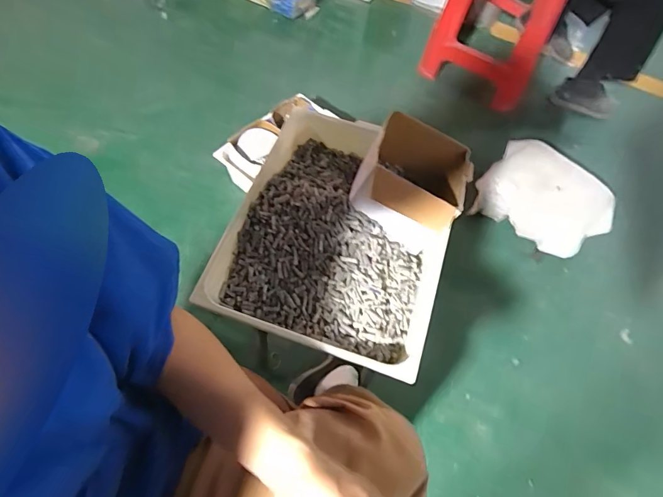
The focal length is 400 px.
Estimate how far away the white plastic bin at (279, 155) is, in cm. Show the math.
Endpoints: (196, 282), (420, 364)
Real size ≈ 34.9 cm
Apparent size = √((420 − 196)² + (364 − 282)²) = 239 px
Distance = focal length × real size ÷ apparent size = 400 × 34.9 ÷ 239 = 58.4 cm
